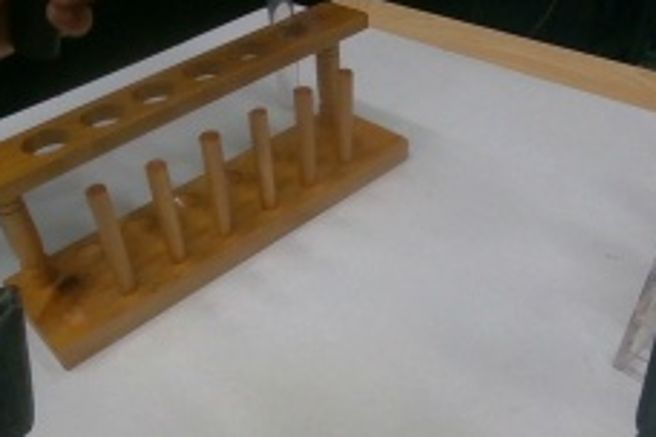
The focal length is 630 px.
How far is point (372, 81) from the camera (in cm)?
47.6
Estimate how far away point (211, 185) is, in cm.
30.9
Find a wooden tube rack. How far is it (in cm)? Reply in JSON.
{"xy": [99, 286], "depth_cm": 31.2}
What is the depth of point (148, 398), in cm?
27.6
